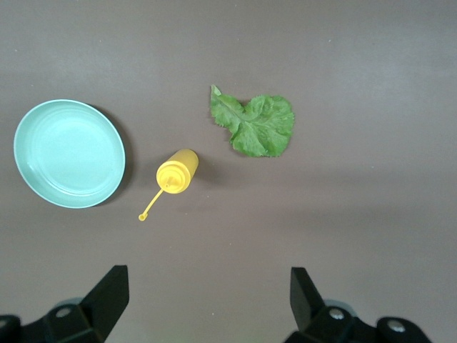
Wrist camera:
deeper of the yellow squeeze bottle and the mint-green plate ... the mint-green plate
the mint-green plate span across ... 20 centimeters
